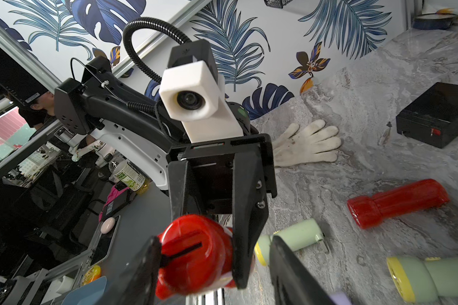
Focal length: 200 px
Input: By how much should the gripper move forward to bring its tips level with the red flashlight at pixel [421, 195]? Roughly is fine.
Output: Approximately 16 centimetres.
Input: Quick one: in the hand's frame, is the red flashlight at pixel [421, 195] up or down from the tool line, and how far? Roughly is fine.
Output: Down 11 centimetres.
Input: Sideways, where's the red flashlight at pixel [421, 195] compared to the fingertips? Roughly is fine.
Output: Right 30 centimetres.
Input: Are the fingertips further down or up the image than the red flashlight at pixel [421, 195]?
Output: Down.
